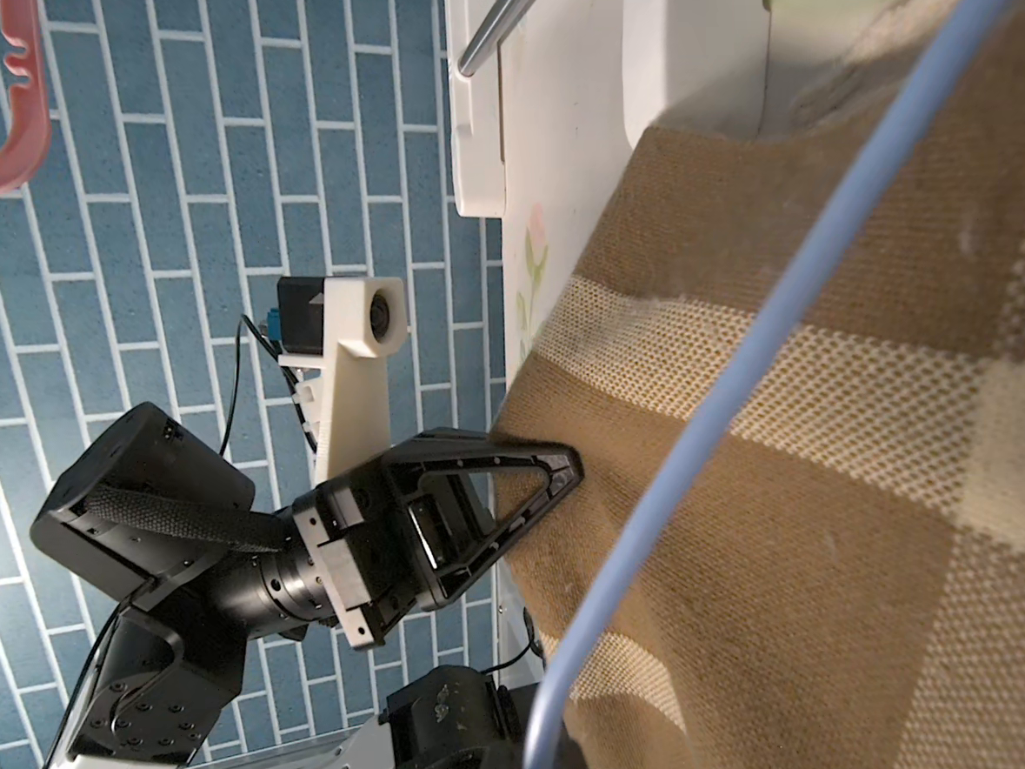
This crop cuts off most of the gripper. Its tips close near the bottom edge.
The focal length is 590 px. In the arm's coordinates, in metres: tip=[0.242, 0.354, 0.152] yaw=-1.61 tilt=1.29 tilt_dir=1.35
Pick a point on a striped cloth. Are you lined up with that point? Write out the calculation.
Striped cloth: at (966, 676)
Going straight down, the gripper lands at: (899, 674)
Error right in the image ≈ 0.011 m
Error up in the image ≈ 0.006 m
Image right, in the arm's axes = (cos(yaw), sin(yaw)) = (cos(-1.61), sin(-1.61)) = (-0.039, -0.999)
Image up, in the arm's axes = (-sin(yaw), cos(yaw)) = (0.999, -0.039)
Move = error right * image right + error up * image up = 0.011 * (-0.039, -0.999) + 0.006 * (0.999, -0.039) = (0.006, -0.011) m
Target = tip + move = (0.242, 0.354) + (0.006, -0.011) = (0.248, 0.343) m
Distance to move = sqrt(0.006^2 + (-0.011)^2) = 0.013 m
Lined up (within 0.02 m)? 0.013 < 0.02, so yes
